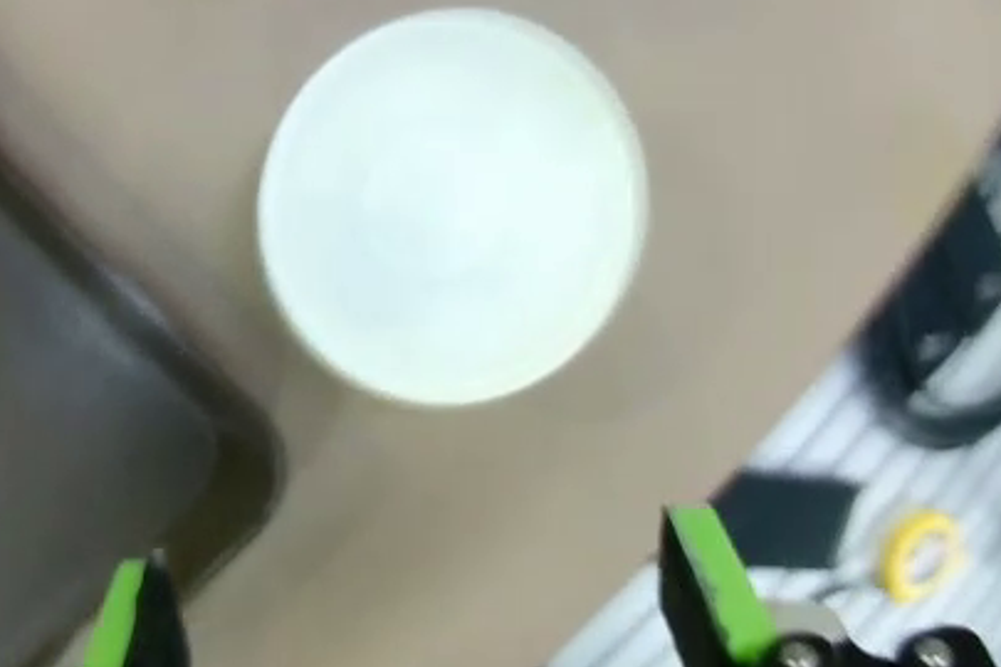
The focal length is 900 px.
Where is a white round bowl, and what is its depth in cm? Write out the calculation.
Location: (456, 191)
Endpoints: (308, 350), (592, 67)
Size in pixels = √((592 - 308)² + (350 - 67)²) = 401 px
True size ≈ 11.5 cm
Distance = focal length · true size / size in pixels = 900 · 11.5 / 401 = 25.8 cm
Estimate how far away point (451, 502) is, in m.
0.306
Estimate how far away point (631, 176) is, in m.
0.257
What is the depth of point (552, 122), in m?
0.258
